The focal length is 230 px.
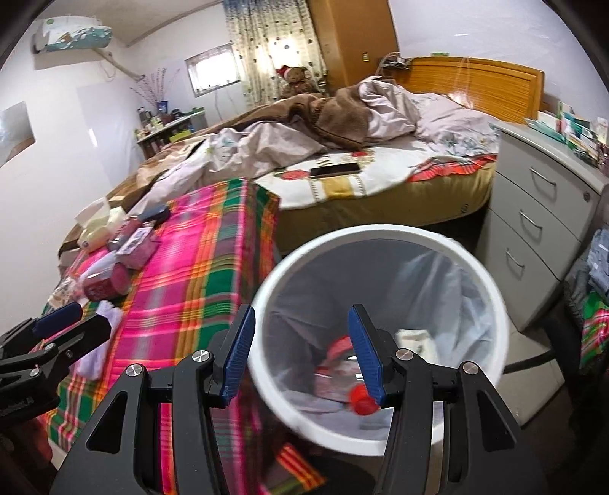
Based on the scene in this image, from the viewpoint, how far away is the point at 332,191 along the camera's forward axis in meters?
0.608

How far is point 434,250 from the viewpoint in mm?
235

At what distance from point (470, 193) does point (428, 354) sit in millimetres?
608

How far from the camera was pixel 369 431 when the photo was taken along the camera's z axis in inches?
6.22

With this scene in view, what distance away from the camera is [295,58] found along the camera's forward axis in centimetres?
186.4

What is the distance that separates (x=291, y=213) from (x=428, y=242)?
1.372ft

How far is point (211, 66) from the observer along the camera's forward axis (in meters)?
1.870

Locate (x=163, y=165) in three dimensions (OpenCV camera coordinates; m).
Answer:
(-0.724, -0.472, 1.047)

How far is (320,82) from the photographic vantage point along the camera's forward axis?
79.62 inches

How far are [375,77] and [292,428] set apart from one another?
1642 mm

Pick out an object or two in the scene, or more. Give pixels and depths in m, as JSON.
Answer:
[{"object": "red cap", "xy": [364, 404], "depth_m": 0.163}, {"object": "white trash bin", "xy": [491, 289], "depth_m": 0.164}, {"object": "white wrapper", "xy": [413, 339], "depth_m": 0.243}]

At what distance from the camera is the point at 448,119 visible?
66.2 centimetres

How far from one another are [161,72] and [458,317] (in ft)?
10.297

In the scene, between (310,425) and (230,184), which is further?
(230,184)

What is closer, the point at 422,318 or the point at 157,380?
the point at 157,380

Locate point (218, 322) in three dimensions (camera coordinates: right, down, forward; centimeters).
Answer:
(-8.0, 6.9, 22.0)

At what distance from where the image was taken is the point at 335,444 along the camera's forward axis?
11.4cm

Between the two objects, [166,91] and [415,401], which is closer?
[415,401]
